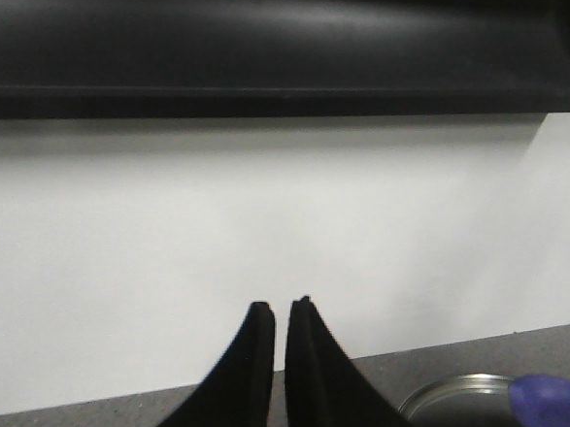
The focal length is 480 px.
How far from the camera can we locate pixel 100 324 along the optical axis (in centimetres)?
44.7

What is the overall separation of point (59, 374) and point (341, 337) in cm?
28.8

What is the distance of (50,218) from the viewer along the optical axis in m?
0.393

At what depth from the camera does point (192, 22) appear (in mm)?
332

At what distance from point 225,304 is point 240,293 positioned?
0.018 meters

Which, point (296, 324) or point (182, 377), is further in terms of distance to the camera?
point (182, 377)

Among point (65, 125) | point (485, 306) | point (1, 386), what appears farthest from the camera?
point (485, 306)

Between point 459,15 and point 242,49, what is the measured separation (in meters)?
0.194

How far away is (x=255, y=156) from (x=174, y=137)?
7.3 cm

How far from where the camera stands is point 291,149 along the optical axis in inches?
17.03

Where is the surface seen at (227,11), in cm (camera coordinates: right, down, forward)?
(-4.1, -14.5, 34.1)

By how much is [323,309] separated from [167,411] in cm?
18.6

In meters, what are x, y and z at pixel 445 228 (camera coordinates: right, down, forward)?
(0.173, 0.016, 0.521)

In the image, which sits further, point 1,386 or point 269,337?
point 1,386

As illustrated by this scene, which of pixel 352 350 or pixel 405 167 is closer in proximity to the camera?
pixel 405 167

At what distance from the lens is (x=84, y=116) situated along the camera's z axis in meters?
0.313

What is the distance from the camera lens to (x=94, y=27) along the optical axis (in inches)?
12.33

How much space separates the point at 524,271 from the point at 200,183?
16.06 inches

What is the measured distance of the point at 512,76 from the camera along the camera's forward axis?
41.3 cm

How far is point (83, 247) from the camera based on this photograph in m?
0.411

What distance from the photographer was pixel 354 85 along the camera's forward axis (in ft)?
1.191

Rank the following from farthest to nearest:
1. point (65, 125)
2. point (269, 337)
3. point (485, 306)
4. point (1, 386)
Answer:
point (485, 306), point (1, 386), point (65, 125), point (269, 337)

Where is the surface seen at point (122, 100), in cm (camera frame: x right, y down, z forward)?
(-10.6, -7.4, 31.1)
